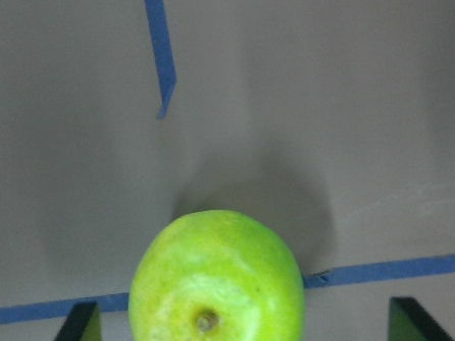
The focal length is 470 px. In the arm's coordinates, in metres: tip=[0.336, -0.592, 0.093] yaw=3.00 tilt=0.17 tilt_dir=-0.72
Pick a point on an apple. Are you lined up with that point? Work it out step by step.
Apple: pixel (216, 294)
Going straight down, the gripper lands at: (246, 279)
Offset right in the picture ≈ -0.012 m
Offset up in the picture ≈ -0.007 m
Picture right, in the arm's axes = (cos(yaw), sin(yaw)) = (cos(3.00), sin(3.00)) = (-0.990, 0.141)
Picture up, in the arm's axes = (-sin(yaw), cos(yaw)) = (-0.141, -0.990)
Move = offset right × picture right + offset up × picture up = -0.012 × (-0.990, 0.141) + (-0.007) × (-0.141, -0.990) = (0.013, 0.005) m
New position = tip + move = (0.336, -0.592) + (0.013, 0.005) = (0.349, -0.587) m
Length of the move = √(0.013² + 0.005²) = 0.014 m
Lined up (within 0.02 m)? 0.014 < 0.02, so yes
